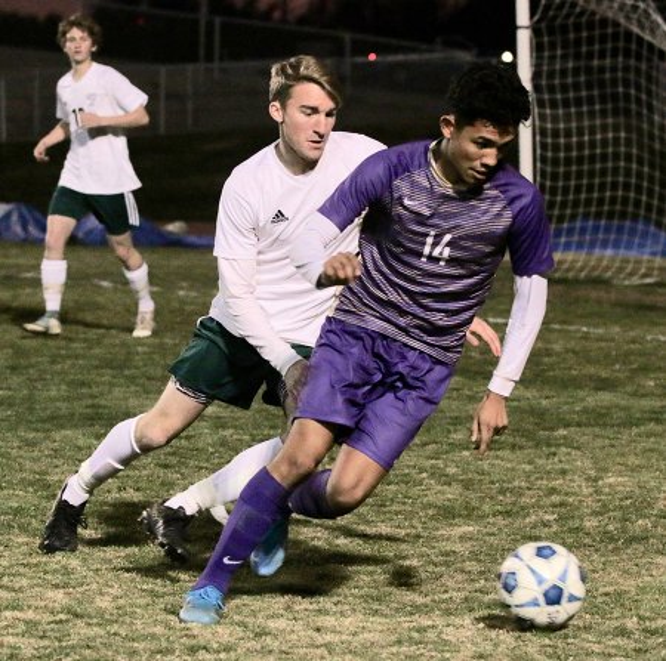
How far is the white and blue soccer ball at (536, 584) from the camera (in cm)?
1003.9
